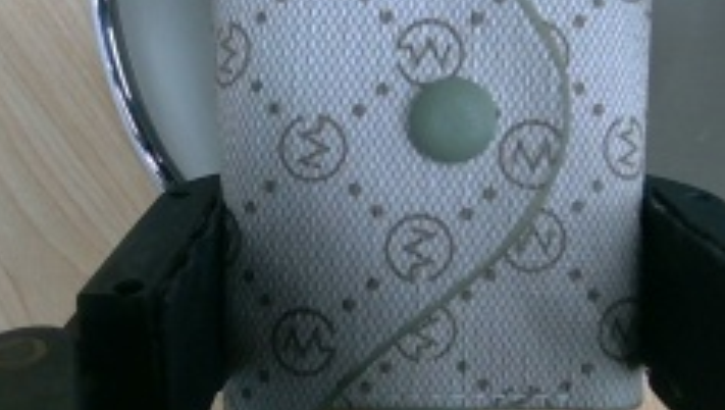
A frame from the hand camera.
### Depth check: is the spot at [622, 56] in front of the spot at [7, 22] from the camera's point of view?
yep

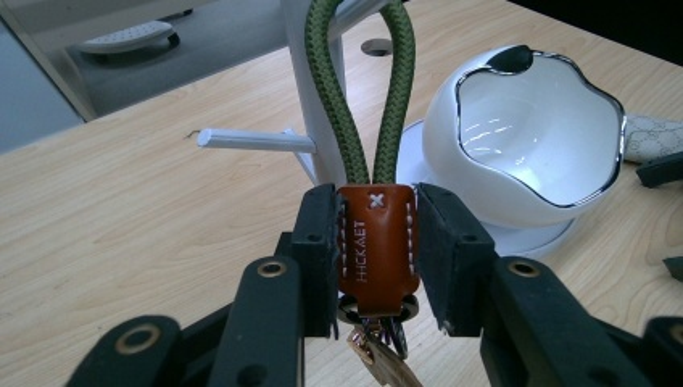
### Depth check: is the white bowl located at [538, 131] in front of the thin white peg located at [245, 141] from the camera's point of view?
nope

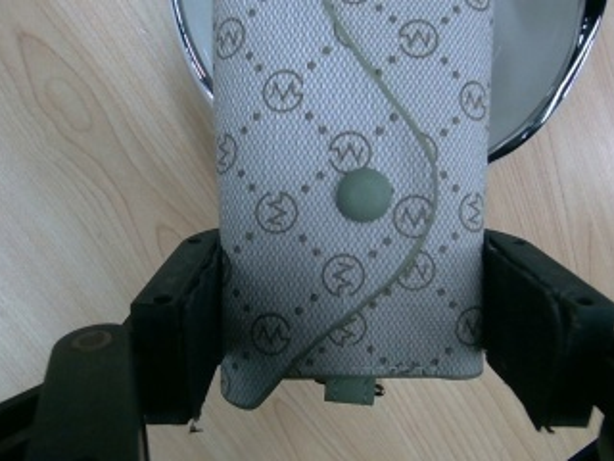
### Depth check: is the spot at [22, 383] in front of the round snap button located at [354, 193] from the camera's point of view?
nope

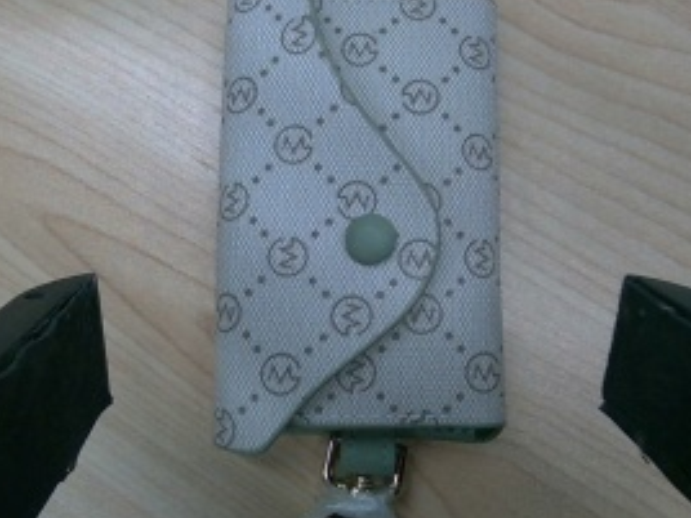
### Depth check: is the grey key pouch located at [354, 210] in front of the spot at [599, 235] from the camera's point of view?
yep

